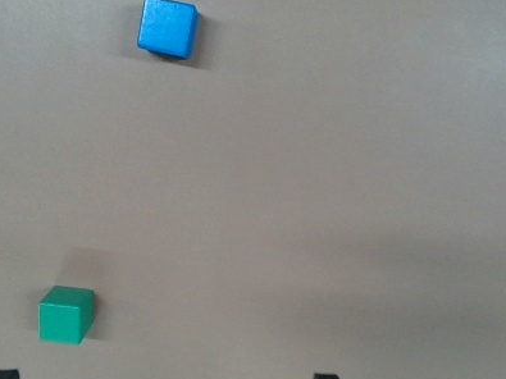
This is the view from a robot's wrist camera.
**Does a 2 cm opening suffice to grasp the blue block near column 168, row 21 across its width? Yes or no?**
No.

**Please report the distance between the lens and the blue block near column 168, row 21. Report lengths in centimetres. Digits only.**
48.2

